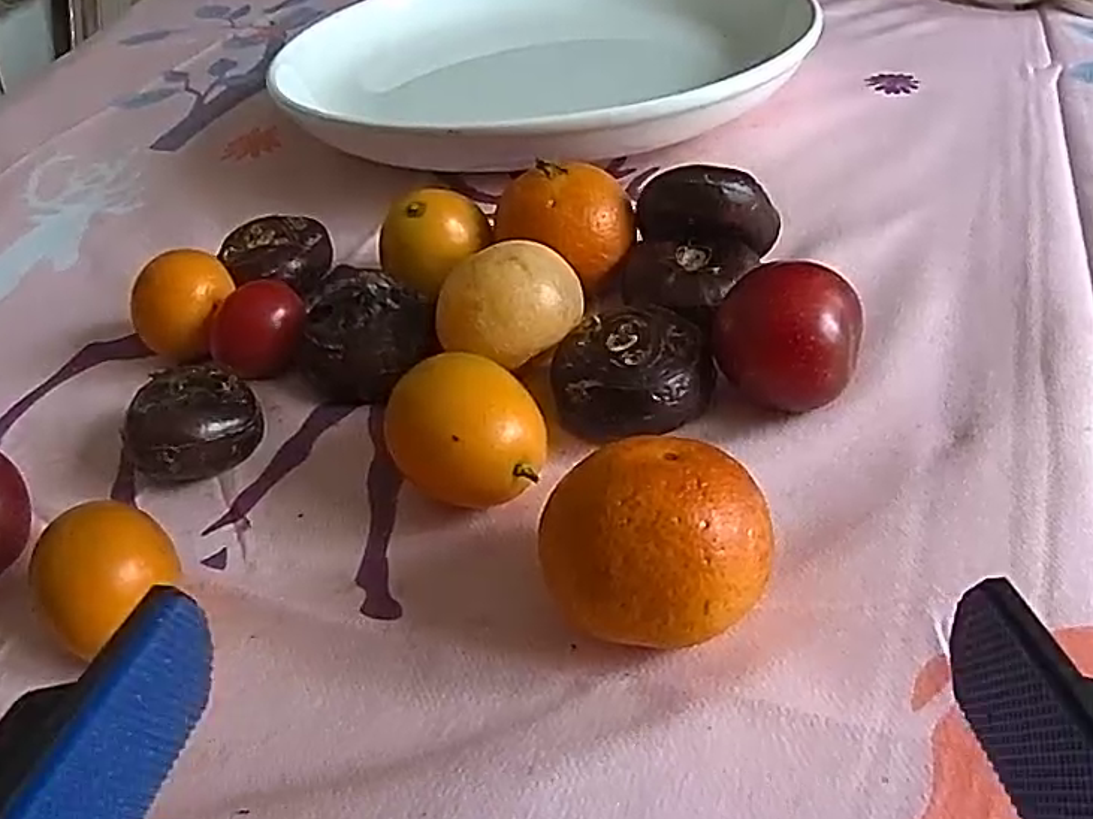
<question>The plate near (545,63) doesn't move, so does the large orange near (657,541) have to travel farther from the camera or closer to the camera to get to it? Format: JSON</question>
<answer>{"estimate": "farther"}</answer>
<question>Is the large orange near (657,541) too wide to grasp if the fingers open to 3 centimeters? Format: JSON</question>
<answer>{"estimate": true}</answer>
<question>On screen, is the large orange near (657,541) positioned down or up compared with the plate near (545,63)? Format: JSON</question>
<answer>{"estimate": "down"}</answer>
